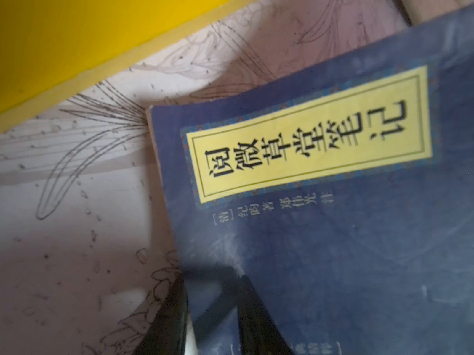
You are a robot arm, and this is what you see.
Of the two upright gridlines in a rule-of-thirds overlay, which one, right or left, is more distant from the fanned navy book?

left

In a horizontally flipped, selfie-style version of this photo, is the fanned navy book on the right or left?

left

